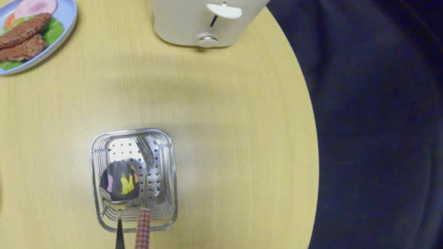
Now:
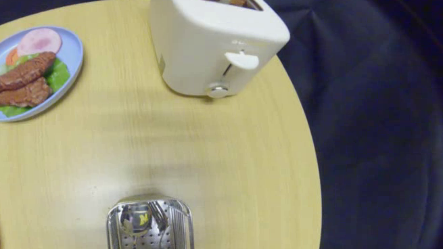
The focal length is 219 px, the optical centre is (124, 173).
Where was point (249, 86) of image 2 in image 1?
[242, 39]
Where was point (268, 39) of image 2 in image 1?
out of view
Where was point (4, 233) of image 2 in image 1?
[2, 180]
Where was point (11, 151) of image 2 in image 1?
[9, 102]
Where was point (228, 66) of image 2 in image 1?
[213, 17]
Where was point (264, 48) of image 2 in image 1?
[248, 2]
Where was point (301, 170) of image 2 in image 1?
[297, 127]
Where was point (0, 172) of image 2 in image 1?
out of view
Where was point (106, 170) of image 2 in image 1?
[98, 115]
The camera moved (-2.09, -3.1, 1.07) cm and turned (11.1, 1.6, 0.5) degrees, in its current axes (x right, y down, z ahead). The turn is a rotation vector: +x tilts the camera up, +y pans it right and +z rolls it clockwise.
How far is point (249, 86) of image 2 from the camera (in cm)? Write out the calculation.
In image 1: (242, 39)
Lens distortion: too large to triangulate
Depth by eye ≈ 30.0 cm
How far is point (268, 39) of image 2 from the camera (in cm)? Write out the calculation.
In image 1: out of view, so can't triangulate
Depth by eye ≈ 13.0 cm
